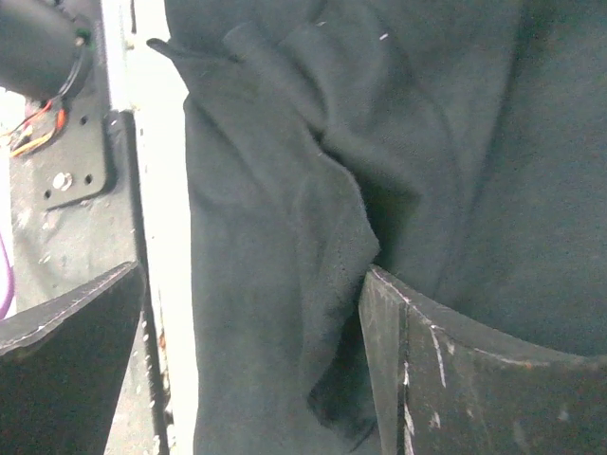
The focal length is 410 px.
[request] Tell me how far into the scene the spot at <447, 412> sits, measured from the camera. Roughly is fine.
[reply] 3 in
[request] Find the distance between the spot at <412, 240> and the camera. Roughly is fine.
[reply] 6 in
[request] Please tell me the depth of the spot at <235, 53> as seen from the camera. Roughly is fine.
[reply] 8 in
[request] Does the spot at <510, 347> appear deeper in the image than the spot at <44, 42>? (Y/N)
[reply] N
[request] Quick check: how far is the spot at <44, 42> from the spot at <510, 347>? Roughly is fine.
[reply] 11 in
[request] How far away from the viewer does the spot at <267, 326> sit? Roughly is fine.
[reply] 7 in
[request] What distance is the spot at <292, 320> from the camera at? Roughly is fine.
[reply] 7 in
